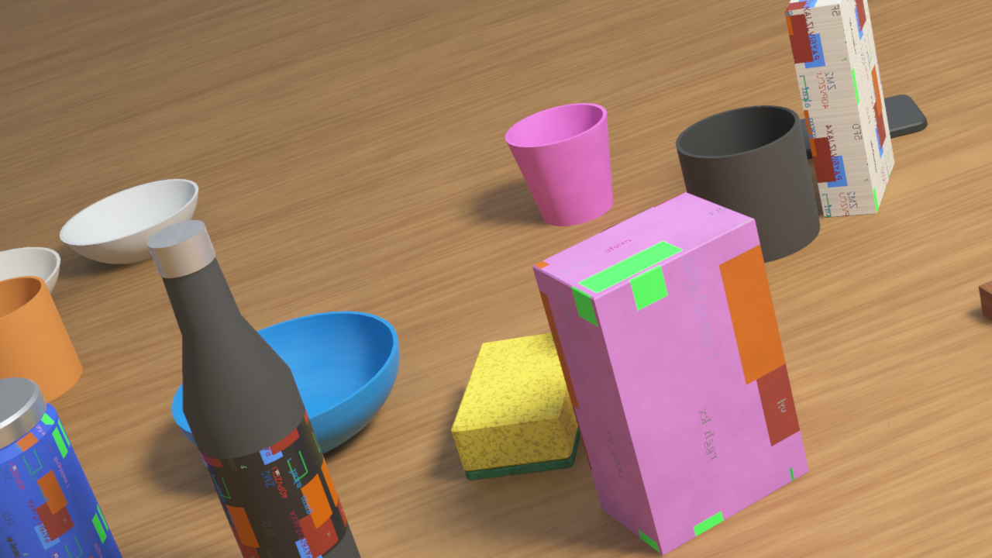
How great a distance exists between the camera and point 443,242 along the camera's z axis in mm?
1268

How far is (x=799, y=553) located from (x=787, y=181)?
0.350 metres

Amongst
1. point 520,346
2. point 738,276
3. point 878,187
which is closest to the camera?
point 738,276

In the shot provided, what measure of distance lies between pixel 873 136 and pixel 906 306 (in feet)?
0.588

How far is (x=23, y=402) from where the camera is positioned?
2.875 feet

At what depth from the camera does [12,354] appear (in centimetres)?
117.2

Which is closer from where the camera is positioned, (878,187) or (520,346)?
(520,346)

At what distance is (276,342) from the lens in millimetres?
1092

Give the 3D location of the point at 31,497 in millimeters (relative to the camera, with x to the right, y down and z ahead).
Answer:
(-264, 124, 874)

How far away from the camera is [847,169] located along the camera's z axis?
1.095 m

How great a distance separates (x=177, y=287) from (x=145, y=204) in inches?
29.31

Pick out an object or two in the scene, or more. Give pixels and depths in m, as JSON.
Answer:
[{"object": "box", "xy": [674, 368], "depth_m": 0.784}, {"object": "cup", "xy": [567, 164], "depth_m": 1.197}]

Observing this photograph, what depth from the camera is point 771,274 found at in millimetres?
1065

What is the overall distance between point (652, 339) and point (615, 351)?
0.86 inches

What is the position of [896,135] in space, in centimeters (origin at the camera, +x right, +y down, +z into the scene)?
(31.6, -11.3, 121.2)

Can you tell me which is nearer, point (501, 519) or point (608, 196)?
point (501, 519)

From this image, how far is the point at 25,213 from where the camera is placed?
1640 mm

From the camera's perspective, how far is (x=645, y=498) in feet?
2.632
